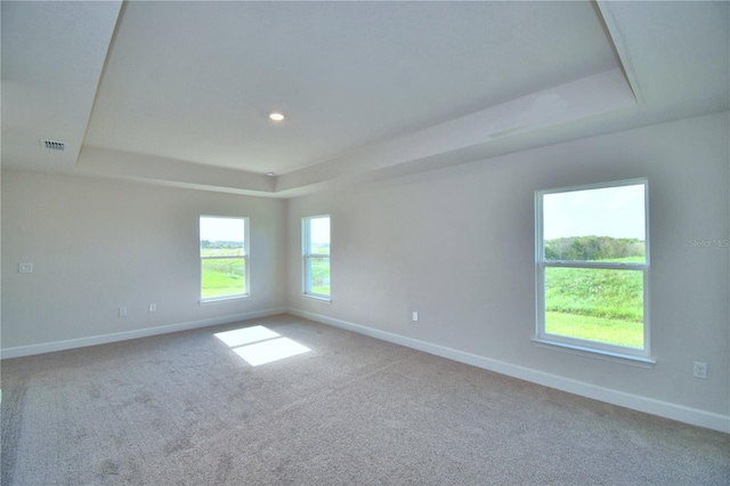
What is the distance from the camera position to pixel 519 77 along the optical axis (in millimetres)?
2393

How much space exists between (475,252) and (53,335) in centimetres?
547

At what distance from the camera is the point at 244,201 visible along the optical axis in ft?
20.0

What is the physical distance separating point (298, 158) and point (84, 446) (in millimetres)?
3578

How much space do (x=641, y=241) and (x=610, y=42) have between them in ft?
5.46

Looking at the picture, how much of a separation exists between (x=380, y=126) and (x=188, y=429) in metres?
3.12

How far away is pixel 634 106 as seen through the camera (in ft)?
7.57

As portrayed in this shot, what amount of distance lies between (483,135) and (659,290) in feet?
6.32

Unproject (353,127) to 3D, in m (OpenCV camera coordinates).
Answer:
(-0.12, -1.19, 3.37)

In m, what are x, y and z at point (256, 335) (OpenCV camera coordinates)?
(-1.66, 1.42, 5.02)

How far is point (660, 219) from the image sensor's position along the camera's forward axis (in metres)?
2.65

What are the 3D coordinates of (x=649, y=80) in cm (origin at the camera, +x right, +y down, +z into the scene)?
(171, -97, 197)

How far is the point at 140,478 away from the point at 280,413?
3.22 ft

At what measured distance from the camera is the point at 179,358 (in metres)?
4.03

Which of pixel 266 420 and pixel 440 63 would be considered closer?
pixel 440 63

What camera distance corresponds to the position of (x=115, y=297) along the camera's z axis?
4.74 m

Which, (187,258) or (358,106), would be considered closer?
(358,106)

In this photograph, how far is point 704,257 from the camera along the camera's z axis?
2488 mm

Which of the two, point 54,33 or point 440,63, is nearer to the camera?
point 54,33

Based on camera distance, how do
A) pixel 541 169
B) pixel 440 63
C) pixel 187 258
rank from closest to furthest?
1. pixel 440 63
2. pixel 541 169
3. pixel 187 258

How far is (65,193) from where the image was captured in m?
4.37

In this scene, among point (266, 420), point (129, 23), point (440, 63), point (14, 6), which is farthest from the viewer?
point (266, 420)

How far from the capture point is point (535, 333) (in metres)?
3.32
